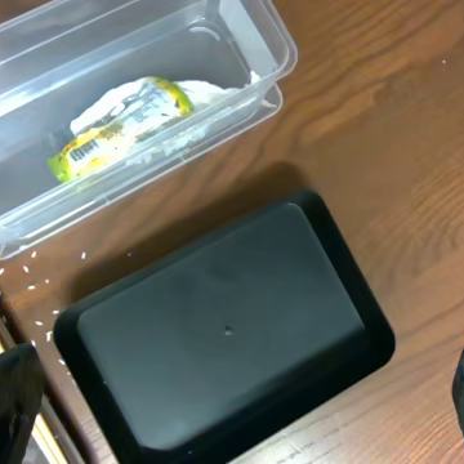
[request] In the left-right direction, how far is the black tray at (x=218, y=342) from the fingers? Reply in plain English.
[reply] It's 25mm to the left.
[request] Along the direction of approach, how far does the black tray lie ahead of the tips? Reply in plain English.
[reply] Estimated 252mm.
